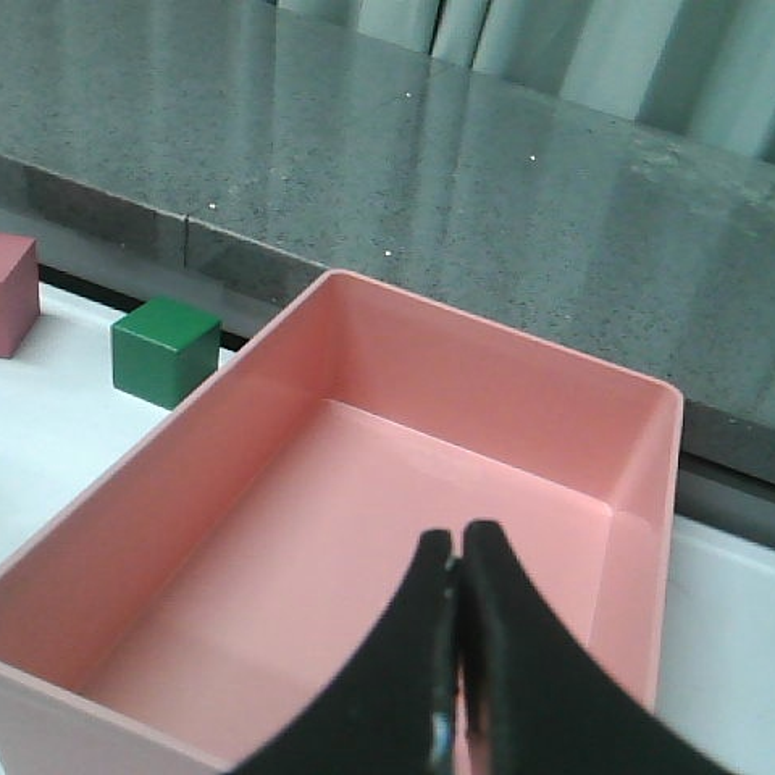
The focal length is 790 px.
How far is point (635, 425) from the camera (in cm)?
50.7
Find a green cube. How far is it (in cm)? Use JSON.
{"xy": [167, 339], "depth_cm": 50.6}
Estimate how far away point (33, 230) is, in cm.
58.8
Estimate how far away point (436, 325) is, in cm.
51.1
